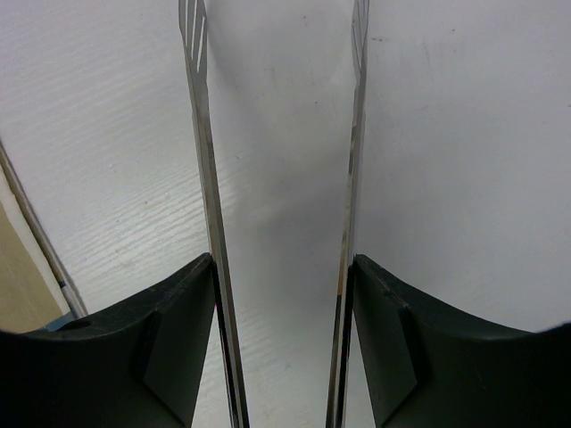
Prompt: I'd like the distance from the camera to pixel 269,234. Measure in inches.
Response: Approx. 8.2in.

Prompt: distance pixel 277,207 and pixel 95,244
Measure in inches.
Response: Approx. 4.2in.

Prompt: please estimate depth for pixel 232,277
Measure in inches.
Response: Approx. 8.2in.

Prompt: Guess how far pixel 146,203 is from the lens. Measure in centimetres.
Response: Approx. 20.3cm.

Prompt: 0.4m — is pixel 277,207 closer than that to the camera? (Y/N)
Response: Y.

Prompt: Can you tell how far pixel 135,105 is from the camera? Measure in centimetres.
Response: Approx. 20.0cm.

